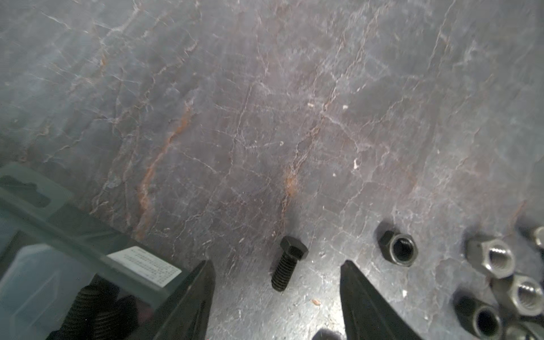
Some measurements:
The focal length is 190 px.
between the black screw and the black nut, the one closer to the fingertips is the black screw.
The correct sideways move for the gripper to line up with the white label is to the left.
